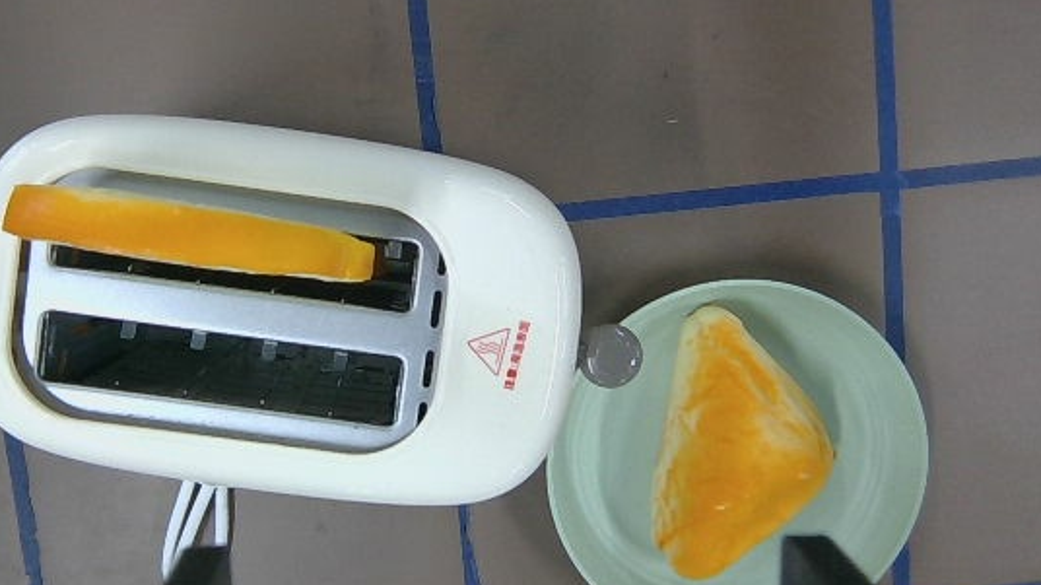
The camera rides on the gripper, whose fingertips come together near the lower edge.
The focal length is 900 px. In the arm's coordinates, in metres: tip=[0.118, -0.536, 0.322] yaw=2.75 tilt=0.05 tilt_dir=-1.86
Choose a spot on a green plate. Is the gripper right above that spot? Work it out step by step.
Green plate: at (599, 471)
Going straight down, the gripper lands at: (471, 369)
Error right in the image ≈ 0.073 m
Error up in the image ≈ -0.092 m
Image right, in the arm's axes = (cos(yaw), sin(yaw)) = (cos(2.75), sin(2.75)) = (-0.924, 0.382)
Image up, in the arm's axes = (-sin(yaw), cos(yaw)) = (-0.382, -0.924)
Move = error right × image right + error up × image up = 0.073 × (-0.924, 0.382) + (-0.092) × (-0.382, -0.924) = (-0.032, 0.113) m
New position = tip + move = (0.118, -0.536) + (-0.032, 0.113) = (0.086, -0.423) m
Length of the move = √((-0.032)² + 0.113²) = 0.117 m
Lined up (within 0.02 m)? 0.117 ≥ 0.02, so no
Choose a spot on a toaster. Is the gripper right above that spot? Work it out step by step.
Toaster: at (414, 387)
Going straight down, the gripper lands at: (471, 369)
Error right in the image ≈ -0.020 m
Error up in the image ≈ -0.006 m
Image right, in the arm's axes = (cos(yaw), sin(yaw)) = (cos(2.75), sin(2.75)) = (-0.924, 0.382)
Image up, in the arm's axes = (-sin(yaw), cos(yaw)) = (-0.382, -0.924)
Move = error right × image right + error up × image up = -0.020 × (-0.924, 0.382) + (-0.006) × (-0.382, -0.924) = (0.021, -0.002) m
New position = tip + move = (0.118, -0.536) + (0.021, -0.002) = (0.139, -0.538) m
Length of the move = √(0.021² + (-0.002)²) = 0.021 m
Lined up (within 0.02 m)? 0.021 ≥ 0.02, so no
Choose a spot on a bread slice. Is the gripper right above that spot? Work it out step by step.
Bread slice: at (746, 457)
Going straight down, the gripper lands at: (471, 369)
Error right in the image ≈ 0.137 m
Error up in the image ≈ -0.072 m
Image right, in the arm's axes = (cos(yaw), sin(yaw)) = (cos(2.75), sin(2.75)) = (-0.924, 0.382)
Image up, in the arm's axes = (-sin(yaw), cos(yaw)) = (-0.382, -0.924)
Move = error right × image right + error up × image up = 0.137 × (-0.924, 0.382) + (-0.072) × (-0.382, -0.924) = (-0.099, 0.119) m
New position = tip + move = (0.118, -0.536) + (-0.099, 0.119) = (0.019, -0.417) m
Length of the move = √((-0.099)² + 0.119²) = 0.155 m
Lined up (within 0.02 m)? 0.155 ≥ 0.02, so no
